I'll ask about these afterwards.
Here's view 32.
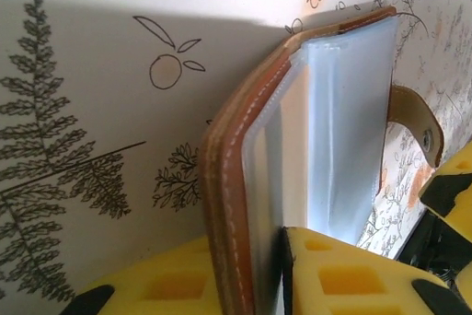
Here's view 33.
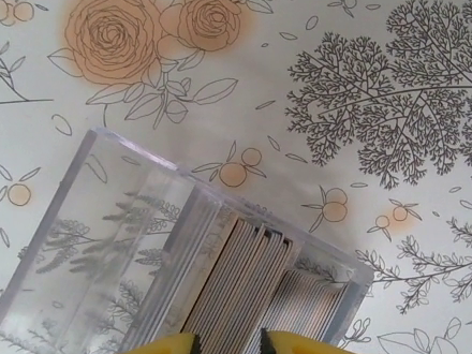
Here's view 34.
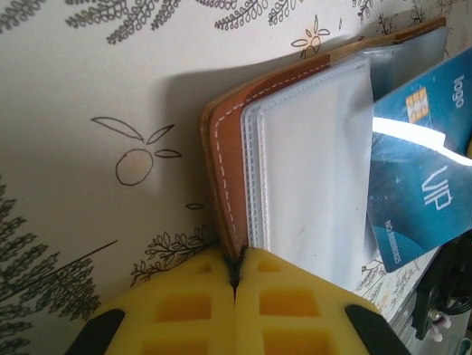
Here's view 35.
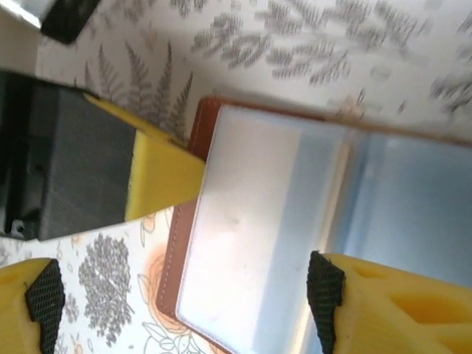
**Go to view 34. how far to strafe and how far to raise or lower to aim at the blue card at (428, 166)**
Jog 74 mm right and 5 mm up.

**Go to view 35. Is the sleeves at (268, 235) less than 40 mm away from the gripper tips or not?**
no

